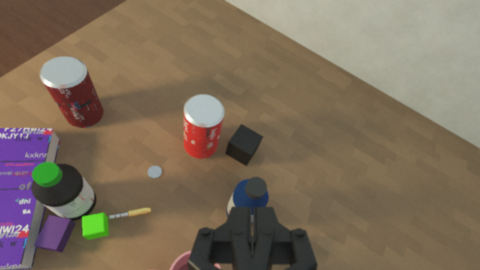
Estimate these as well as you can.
| tool-frame planar end effector move to the block seen at [55, 234] | Left by 29.1 cm / down by 19.2 cm |
| lateral correction for the plug seen at [132, 212] | Left |
| up/down move to align with the point at [358, 268] (tool frame) | Down by 31.0 cm |
| gap fingertips the bottle seen at [62, 190] | 34.0 cm |
